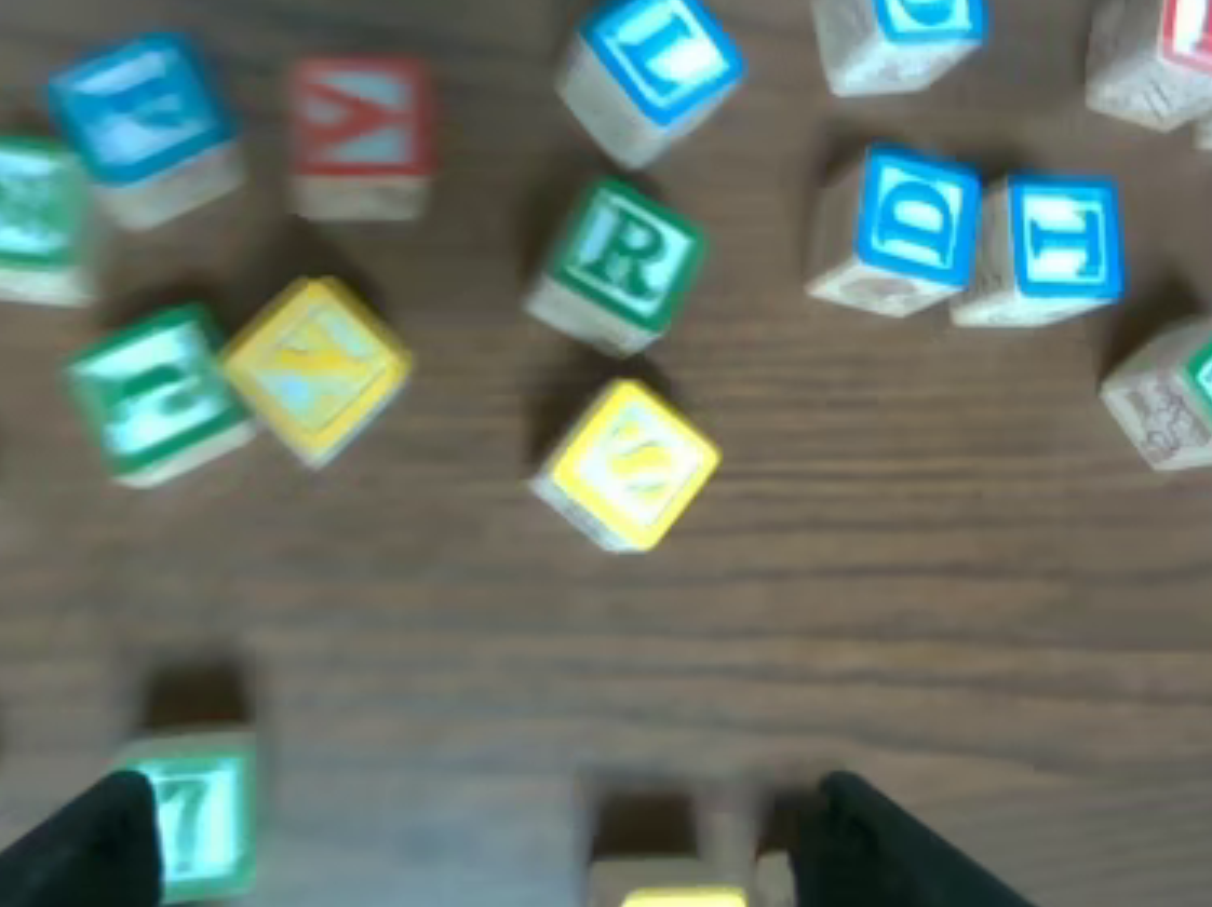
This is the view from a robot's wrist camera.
Operator: Hey, how wide's the wooden block at x=652, y=66? Say it as you would aloud.
Robot: Four centimetres.
Operator: How wide must the gripper open to fit around the yellow block at x=315, y=361? Say it as you would aloud.
Robot: Three centimetres.
Operator: Please tell me the depth of the yellow block at x=315, y=361 as seen from the camera. Say it as you would aloud.
Robot: Twenty-four centimetres.
